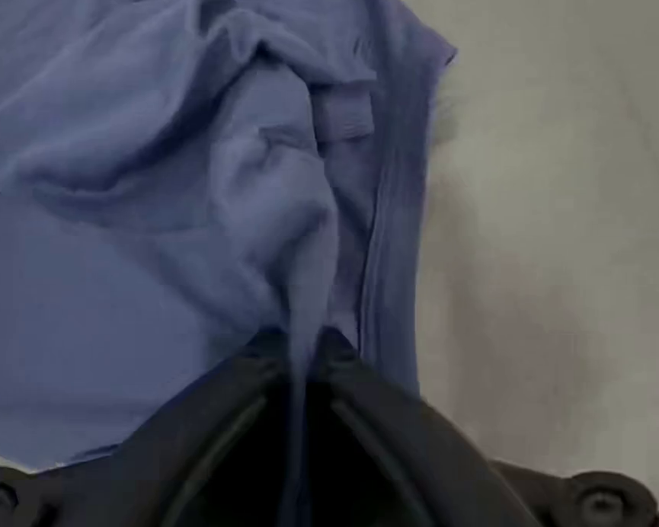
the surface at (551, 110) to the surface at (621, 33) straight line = 0.078 m
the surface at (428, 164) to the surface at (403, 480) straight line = 0.117 m
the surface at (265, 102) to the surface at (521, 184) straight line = 0.103 m
